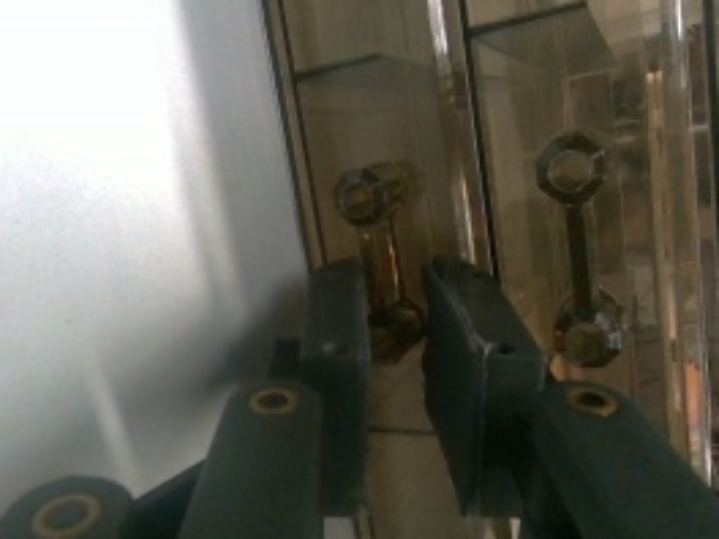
Prompt: Tell me the distance from the camera to the surface at (499, 469).
Response: about 2.9 in

Prompt: In this picture, how far from the camera is the surface at (72, 77)?
Response: about 2.8 in

Prompt: Depth reading at the surface at (415, 17)?
Response: about 3.8 in

Prompt: depth of the surface at (600, 47)
Response: about 3.4 in

Prompt: Calculate the distance from the surface at (415, 17) to the surface at (499, 469).
Response: about 2.8 in

Prompt: How far away from the viewer does the surface at (151, 69) sit?
Response: about 3.3 in

